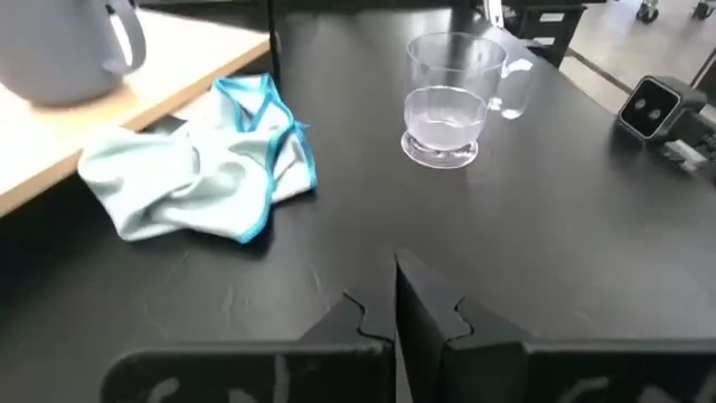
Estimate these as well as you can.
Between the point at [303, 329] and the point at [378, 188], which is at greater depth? The point at [378, 188]
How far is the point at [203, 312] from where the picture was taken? 20.1 cm
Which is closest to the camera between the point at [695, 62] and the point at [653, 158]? The point at [653, 158]
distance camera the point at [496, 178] 29.1 cm
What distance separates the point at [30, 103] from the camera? 27.7 cm
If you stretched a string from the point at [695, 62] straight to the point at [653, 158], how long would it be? 360.6 cm
